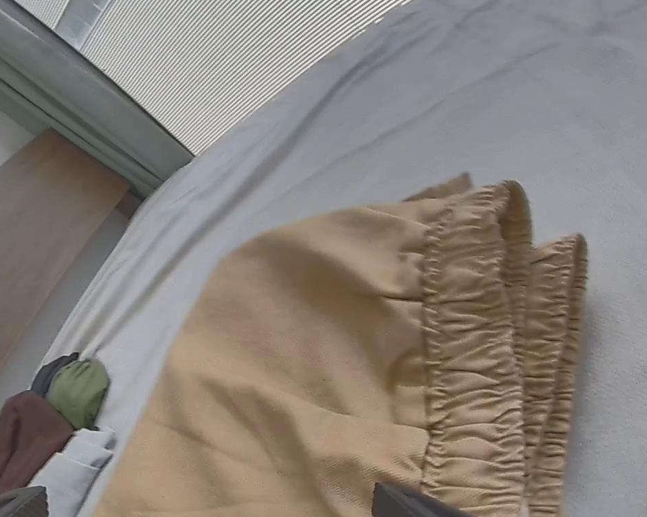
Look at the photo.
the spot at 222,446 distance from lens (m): 0.14
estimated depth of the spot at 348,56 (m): 0.71
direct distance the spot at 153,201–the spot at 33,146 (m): 0.49
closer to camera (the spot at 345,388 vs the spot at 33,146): spot at 345,388
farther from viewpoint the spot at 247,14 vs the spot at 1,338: spot at 247,14
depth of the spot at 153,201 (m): 1.06
